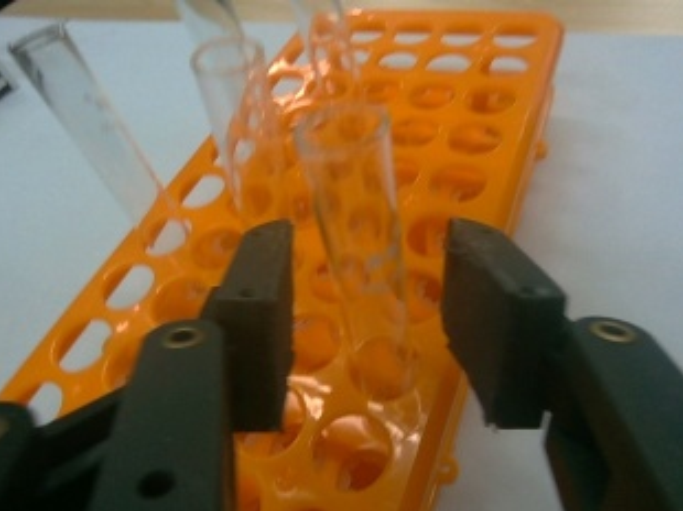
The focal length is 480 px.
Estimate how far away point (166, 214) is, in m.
0.168
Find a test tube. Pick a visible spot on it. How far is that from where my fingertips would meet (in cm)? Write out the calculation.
Where the fingertips would meet: at (371, 292), depth ≈ 11.2 cm
Test tube: at (45, 51), depth ≈ 12.2 cm
Forward = object depth − fingertip depth = 12.2 − 11.2 = 1.0 cm
Right of the fingertips ≈ -8.3 cm
Down from the fingertips ≈ -6.1 cm
Distance = √(forward² + right² + down²) = √(1.0² + (-8.3)² + (-6.1)²) = 10.3 cm
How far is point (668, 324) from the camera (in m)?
0.165
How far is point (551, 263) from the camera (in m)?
0.188
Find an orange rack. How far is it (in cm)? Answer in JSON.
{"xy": [349, 470], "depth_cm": 11.1}
